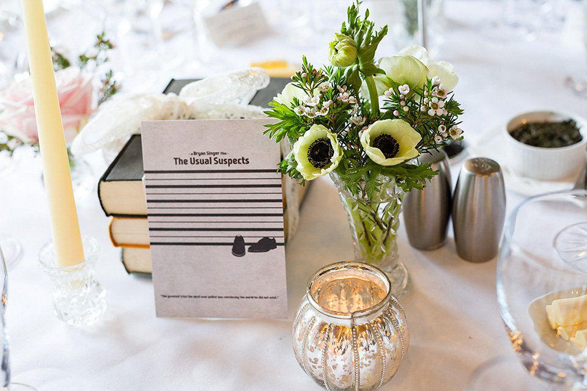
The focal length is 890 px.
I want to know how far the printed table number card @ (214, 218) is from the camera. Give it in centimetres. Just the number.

80.8

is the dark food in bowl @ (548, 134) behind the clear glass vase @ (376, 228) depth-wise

yes

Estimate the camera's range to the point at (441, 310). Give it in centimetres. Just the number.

82.3

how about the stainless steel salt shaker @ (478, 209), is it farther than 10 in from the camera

yes

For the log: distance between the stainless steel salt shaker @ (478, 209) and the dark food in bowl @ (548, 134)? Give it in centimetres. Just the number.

19.2

